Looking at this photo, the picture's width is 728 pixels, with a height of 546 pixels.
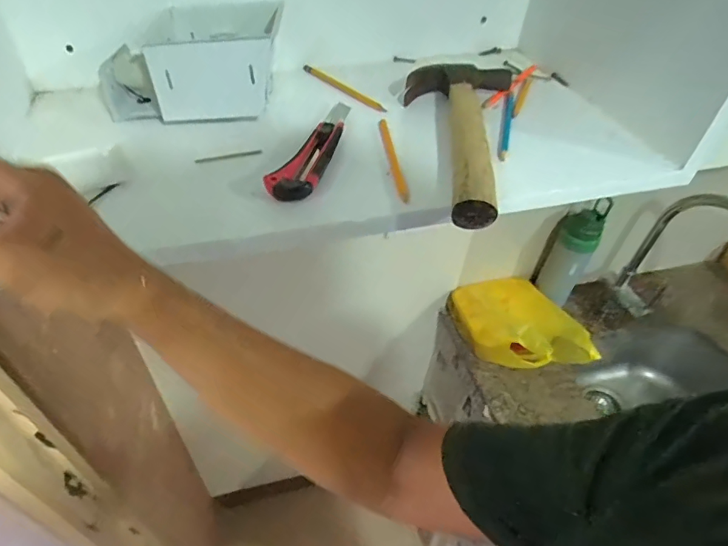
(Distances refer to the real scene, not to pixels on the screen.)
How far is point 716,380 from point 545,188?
111.2 centimetres

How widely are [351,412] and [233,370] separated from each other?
9.7cm

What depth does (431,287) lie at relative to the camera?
3.928 ft

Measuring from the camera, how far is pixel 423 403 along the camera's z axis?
1467 mm

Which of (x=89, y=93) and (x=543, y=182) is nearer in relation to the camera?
(x=543, y=182)

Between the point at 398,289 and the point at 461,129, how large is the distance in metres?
0.739

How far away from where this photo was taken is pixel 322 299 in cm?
132.8

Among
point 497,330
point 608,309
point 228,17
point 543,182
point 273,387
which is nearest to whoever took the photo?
point 273,387

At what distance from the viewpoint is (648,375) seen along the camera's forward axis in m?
1.263

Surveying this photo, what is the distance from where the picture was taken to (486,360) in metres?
1.055

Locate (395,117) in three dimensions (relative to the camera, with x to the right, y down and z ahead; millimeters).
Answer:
(35, -177, 544)

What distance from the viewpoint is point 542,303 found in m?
1.091

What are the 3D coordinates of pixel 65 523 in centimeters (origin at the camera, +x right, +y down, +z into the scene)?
(-32.2, 27.1, 49.0)

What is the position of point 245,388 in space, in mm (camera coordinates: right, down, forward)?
(-86, 84, 339)

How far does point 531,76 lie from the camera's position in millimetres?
628

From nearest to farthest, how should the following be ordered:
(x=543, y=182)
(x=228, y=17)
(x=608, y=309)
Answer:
(x=543, y=182), (x=228, y=17), (x=608, y=309)

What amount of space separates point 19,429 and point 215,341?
26.1 centimetres

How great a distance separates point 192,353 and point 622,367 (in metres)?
1.234

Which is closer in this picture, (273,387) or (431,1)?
(273,387)

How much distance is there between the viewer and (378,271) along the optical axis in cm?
118.9

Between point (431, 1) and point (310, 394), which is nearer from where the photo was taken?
point (310, 394)

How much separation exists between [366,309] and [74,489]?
88.0 centimetres

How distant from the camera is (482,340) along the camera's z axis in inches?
40.80
